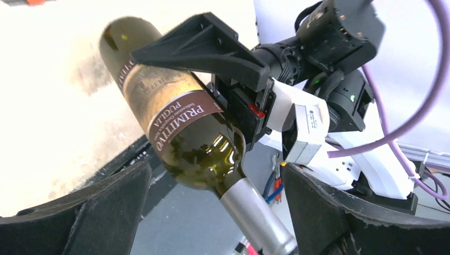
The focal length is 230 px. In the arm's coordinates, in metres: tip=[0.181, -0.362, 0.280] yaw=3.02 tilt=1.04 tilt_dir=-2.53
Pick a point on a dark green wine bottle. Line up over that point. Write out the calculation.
Dark green wine bottle: pixel (180, 122)
Spot straight below the gripper: (166, 149)
Gap right in the image ≈ 0.008 m
Gap up in the image ≈ 0.021 m
Image right, in the arm's axes = (cos(yaw), sin(yaw)) = (cos(3.02), sin(3.02)) = (-0.993, 0.121)
Image up, in the arm's axes = (-sin(yaw), cos(yaw)) = (-0.121, -0.993)
Move = gap right · image right + gap up · image up = 0.008 · (-0.993, 0.121) + 0.021 · (-0.121, -0.993) = (-0.010, -0.020) m
New position = tip + move = (0.181, -0.362) + (-0.010, -0.020) = (0.171, -0.382) m
Length of the move = √((-0.010)² + (-0.020)²) = 0.022 m
Lined up before moving (within 0.02 m)? 0.022 ≥ 0.02, so no
